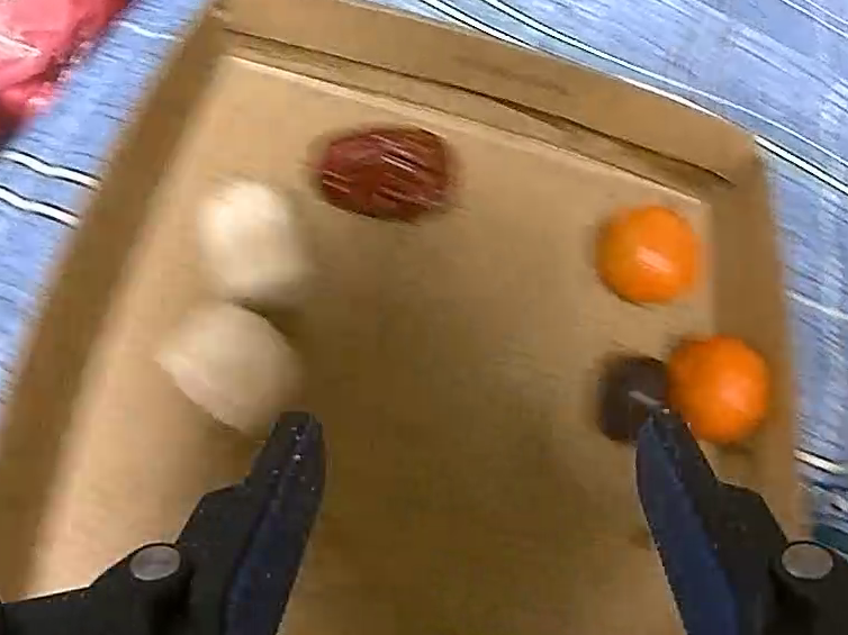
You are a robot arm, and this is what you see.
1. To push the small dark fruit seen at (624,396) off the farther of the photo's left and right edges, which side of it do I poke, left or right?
Right
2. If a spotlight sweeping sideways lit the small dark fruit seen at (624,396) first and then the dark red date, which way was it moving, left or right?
Left
